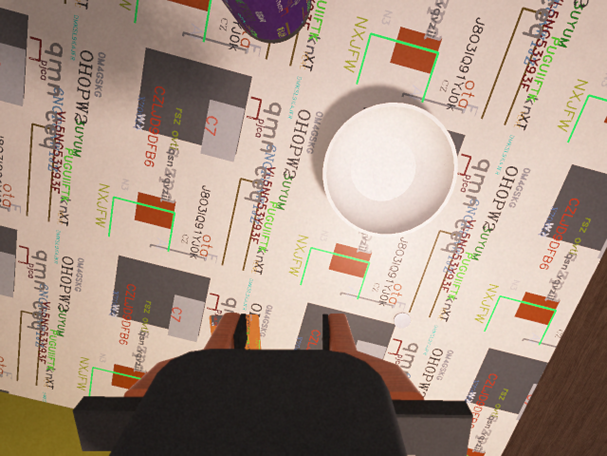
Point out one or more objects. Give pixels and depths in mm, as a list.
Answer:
- coin [401,320]: 392 mm
- bowl [390,169]: 349 mm

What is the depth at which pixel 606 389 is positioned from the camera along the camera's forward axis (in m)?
1.25

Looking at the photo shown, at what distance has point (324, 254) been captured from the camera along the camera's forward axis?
0.38 m

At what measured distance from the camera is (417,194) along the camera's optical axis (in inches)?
13.69

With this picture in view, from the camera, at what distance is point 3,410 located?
57.2cm

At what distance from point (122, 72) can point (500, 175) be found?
36.4cm

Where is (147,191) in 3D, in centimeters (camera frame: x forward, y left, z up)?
(36.5, 15.4, 3.6)

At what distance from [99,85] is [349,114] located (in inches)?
9.15

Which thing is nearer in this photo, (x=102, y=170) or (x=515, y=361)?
(x=102, y=170)

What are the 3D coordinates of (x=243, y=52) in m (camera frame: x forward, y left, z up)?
(0.329, 0.054, 0.156)

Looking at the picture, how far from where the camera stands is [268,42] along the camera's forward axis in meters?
0.32

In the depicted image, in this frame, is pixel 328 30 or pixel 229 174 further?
pixel 229 174

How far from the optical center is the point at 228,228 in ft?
1.22

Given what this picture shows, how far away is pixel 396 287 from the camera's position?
38.5cm

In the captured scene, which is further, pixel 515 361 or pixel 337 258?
pixel 515 361

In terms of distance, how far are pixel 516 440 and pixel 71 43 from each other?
5.455ft

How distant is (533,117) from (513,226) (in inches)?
4.06

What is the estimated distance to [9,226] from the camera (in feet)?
1.24
